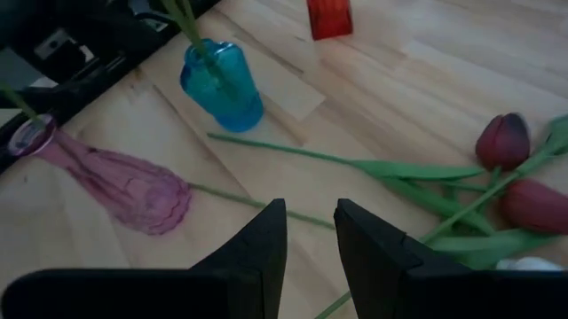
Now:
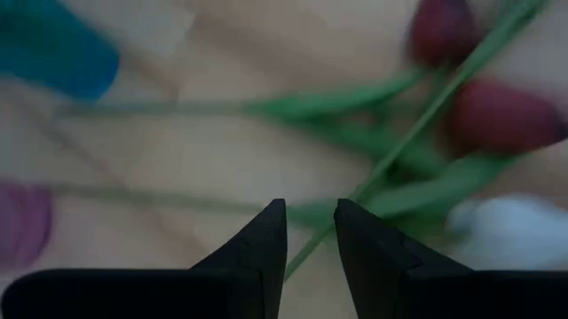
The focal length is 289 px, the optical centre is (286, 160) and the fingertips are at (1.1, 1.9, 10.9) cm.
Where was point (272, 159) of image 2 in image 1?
[365, 201]
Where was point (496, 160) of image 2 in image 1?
[533, 236]
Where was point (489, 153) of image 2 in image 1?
[528, 231]
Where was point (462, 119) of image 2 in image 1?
[510, 203]
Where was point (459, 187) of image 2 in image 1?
[505, 247]
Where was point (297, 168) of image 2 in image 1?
[383, 211]
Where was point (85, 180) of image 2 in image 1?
[219, 184]
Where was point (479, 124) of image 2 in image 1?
[524, 208]
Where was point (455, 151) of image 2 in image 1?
[505, 225]
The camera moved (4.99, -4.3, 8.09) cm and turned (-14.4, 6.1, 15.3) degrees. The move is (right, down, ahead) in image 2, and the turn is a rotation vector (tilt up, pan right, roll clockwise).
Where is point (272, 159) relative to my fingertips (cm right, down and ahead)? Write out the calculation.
Match in image 1: (365, 201)
Lens distortion: small
Without the rotation = (365, 201) rotated by (14.4, -6.1, -15.3) degrees = (331, 111)
Shift in x = 331 - 272 = 59 px
Pixels from centre = 331 - 286 = 45 px
Depth = (focal length · move right - pixels from centre · move ahead) / shift = (289 · 4.99 - 45 · 8.09) / 59 = (1442.11 - 364.05) / 59 = 1078.06 / 59 = 18.3 cm
Right of the camera = (x - centre x) · depth / focal length = (272 - 286) · 18.3 / 289 = -0.9 cm
Down from the camera = (y - centre y) · depth / focal length = (159 - 160) · 18.3 / 289 = -0.1 cm
Offset = (right, down, depth) - fingertips = (-0.9, -0.1, 18.3) - (1.1, 1.9, 10.9) = (-2.0, -2.0, 7.4) cm
Would closing now pinch that exact spot? no
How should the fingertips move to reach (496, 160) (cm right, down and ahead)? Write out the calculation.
Match in image 1: (533, 236)
Lens distortion: small
Without the rotation = (533, 236) rotated by (14.4, -6.1, -15.3) degrees = (484, 102)
Shift in y = 102 - 160 = -58 px
Pixels from centre = 102 - 160 = -58 px
Depth = (focal length · move down - pixels from centre · move ahead) / shift = (289 · (-4.3) - (-58) · 8.09) / (-58) = (-1242.7 - (-469.22)) / (-58) = -773.48 / (-58) = 13.3 cm
Right of the camera = (x - centre x) · depth / focal length = (496 - 286) · 13.3 / 289 = 9.7 cm
Down from the camera = (y - centre y) · depth / focal length = (160 - 160) · 13.3 / 289 = 0.0 cm
Offset = (right, down, depth) - fingertips = (9.7, 0.0, 13.3) - (1.1, 1.9, 10.9) = (8.6, -1.9, 2.4) cm
Would closing now pinch that exact spot? no
